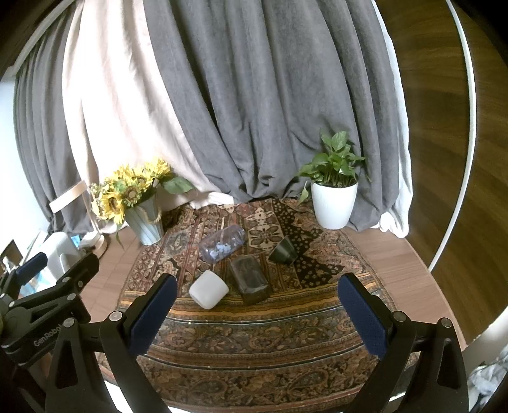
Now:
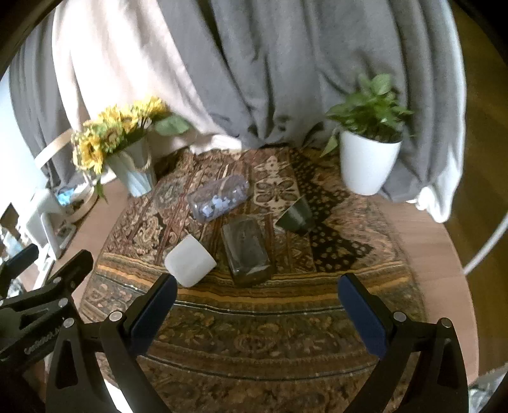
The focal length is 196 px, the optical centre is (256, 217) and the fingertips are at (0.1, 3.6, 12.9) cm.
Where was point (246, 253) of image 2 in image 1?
[250, 279]
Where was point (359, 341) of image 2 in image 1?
[343, 331]
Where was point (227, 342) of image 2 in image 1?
[243, 344]
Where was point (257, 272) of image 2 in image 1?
[260, 290]
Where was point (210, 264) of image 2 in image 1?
[224, 290]
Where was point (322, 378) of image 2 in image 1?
[319, 359]
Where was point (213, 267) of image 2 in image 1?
[226, 292]
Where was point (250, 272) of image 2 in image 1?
[255, 290]
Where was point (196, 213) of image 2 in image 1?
[207, 255]
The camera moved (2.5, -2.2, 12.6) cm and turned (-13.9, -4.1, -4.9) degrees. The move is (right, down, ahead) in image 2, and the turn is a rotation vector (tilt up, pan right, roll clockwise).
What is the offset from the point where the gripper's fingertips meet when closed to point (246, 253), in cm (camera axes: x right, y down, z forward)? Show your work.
Match in image 1: (250, 279)
Lens distortion: too large to triangulate
Depth by eye ≈ 28.6 cm
Right of the camera ≈ -1.4 cm
Down from the camera ≈ 5.4 cm
Offset = (right, down, depth) − fingertips = (-1.4, 5.4, 28.6) − (0.1, 3.6, 12.9) = (-1.5, 1.8, 15.7) cm
If I closed now, would that point be between the fingertips? no
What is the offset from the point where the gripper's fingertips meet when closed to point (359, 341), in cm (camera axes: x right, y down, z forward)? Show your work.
Match in image 1: (343, 331)
Lens distortion: large, but it has little effect on this depth
Corrected for the turn = (343, 331) rotated by (13.9, 4.1, 4.9) degrees = (343, 283)
Parallax in y = 283 − 341 = -58 px
Pixels from centre = 283 − 217 = 66 px
Depth = (focal length × move down − pixels from centre × move ahead) ÷ parallax = (196 × (-2.2) − 66 × 12.6) ÷ (-58) = (-431.2 − 831.6) ÷ (-58) = -1262.8 ÷ (-58) = 21.8 cm
Right of the camera ≈ 15.3 cm
Down from the camera ≈ 18.4 cm
Offset = (right, down, depth) − fingertips = (15.3, 18.4, 21.8) − (0.1, 3.6, 12.9) = (15.2, 14.8, 8.9) cm
If I closed now, would that point be between the fingertips? no
